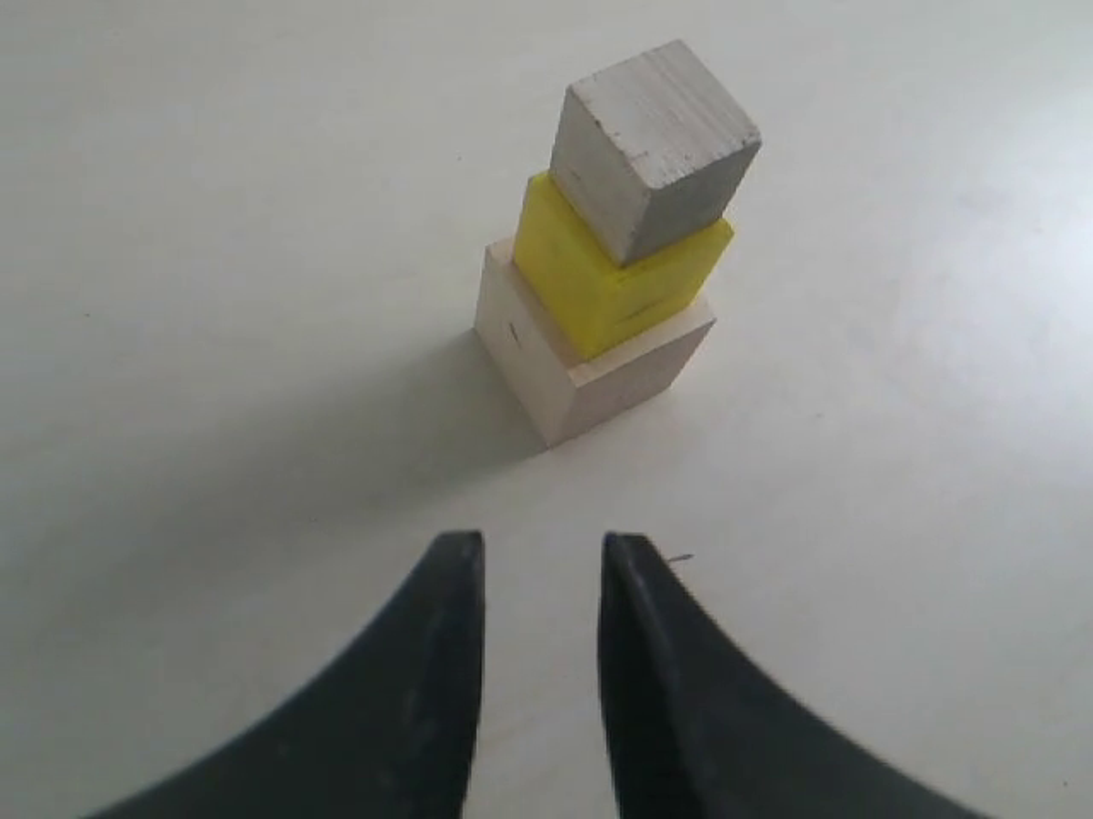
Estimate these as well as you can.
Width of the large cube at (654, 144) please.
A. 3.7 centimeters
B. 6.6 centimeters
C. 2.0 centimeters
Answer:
B.
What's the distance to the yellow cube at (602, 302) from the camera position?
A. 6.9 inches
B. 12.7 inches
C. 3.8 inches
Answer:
B.
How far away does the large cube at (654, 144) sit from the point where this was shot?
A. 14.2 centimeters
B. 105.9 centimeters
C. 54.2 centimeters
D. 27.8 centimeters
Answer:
D.
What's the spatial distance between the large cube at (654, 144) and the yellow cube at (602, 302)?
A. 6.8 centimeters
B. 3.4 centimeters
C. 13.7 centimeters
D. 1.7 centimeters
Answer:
A.
